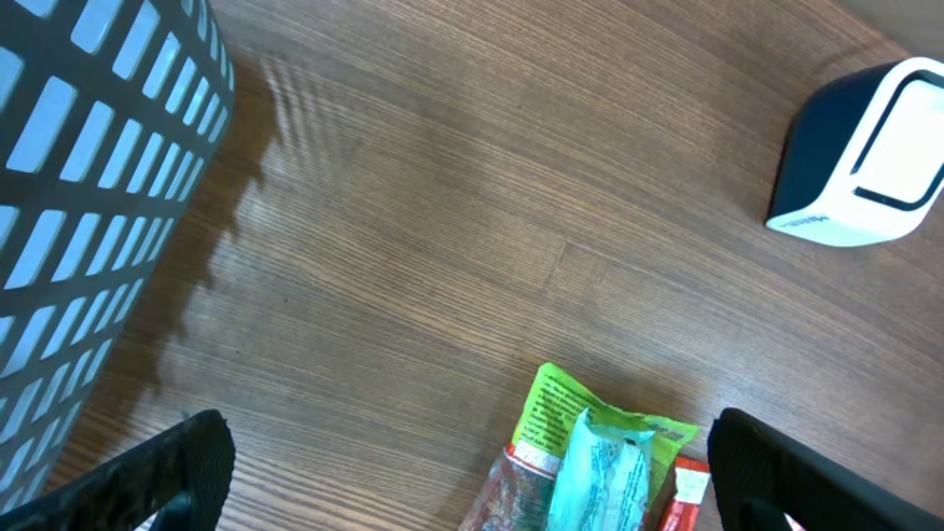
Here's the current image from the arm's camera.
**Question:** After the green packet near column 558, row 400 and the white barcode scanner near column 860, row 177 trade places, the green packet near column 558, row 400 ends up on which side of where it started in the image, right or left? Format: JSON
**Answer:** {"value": "right"}

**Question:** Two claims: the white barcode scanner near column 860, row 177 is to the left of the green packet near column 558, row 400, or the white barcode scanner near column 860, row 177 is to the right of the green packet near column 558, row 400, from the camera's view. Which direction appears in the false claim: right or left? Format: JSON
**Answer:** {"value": "left"}

